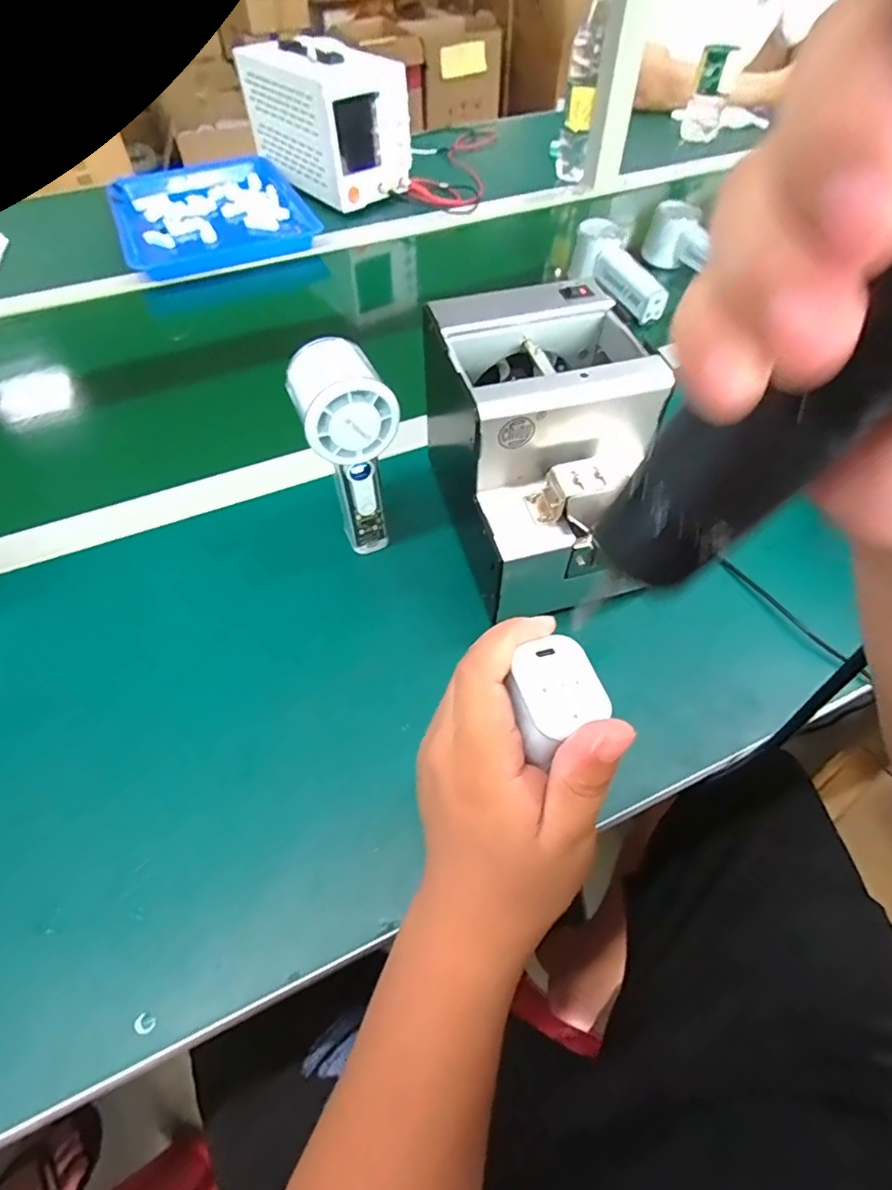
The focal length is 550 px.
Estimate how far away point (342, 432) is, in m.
0.36
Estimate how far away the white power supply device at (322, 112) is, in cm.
84.3
